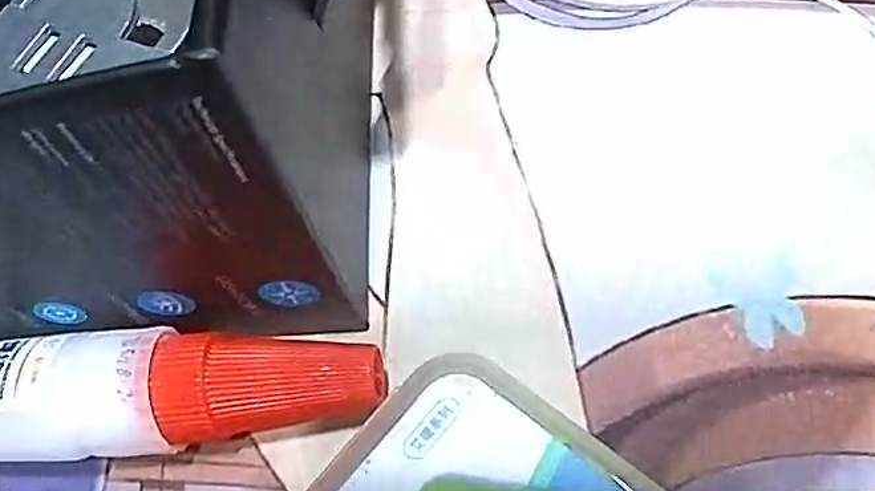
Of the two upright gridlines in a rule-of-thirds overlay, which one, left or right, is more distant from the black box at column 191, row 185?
Right.

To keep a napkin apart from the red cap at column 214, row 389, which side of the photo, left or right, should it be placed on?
Right.

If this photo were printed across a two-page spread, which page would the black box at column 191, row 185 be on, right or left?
Left.

